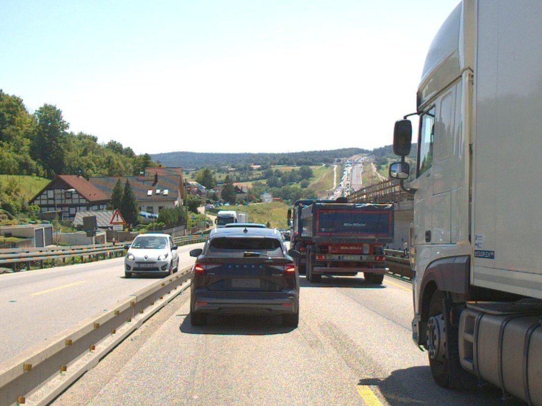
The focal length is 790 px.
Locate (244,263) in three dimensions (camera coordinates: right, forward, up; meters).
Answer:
(-0.41, 12.13, -0.89)

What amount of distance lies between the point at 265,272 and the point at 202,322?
147 cm

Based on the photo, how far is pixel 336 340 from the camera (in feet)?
37.4

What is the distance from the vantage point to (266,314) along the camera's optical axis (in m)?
12.5

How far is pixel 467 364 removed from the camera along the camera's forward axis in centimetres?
731

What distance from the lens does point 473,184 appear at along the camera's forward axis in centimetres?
712

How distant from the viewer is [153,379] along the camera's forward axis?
827cm

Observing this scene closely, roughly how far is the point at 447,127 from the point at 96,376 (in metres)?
4.46

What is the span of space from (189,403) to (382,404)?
1.75m

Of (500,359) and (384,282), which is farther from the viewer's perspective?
(384,282)

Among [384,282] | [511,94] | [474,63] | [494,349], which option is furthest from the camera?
[384,282]

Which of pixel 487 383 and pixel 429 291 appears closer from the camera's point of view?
pixel 487 383

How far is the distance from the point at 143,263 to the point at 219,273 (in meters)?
16.3

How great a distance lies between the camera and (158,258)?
28121 millimetres

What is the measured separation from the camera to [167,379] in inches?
323

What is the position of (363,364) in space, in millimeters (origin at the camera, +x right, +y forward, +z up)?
(1103, 9413, -1828)

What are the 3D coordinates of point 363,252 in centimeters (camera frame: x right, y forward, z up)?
(292, 2496, -149)

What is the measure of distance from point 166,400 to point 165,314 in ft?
25.5

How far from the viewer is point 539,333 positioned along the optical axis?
5.63m

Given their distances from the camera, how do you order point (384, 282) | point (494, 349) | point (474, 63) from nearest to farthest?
point (494, 349), point (474, 63), point (384, 282)

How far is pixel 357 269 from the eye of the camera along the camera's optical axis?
24695 mm

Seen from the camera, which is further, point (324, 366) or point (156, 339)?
point (156, 339)

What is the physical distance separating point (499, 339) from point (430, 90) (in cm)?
341
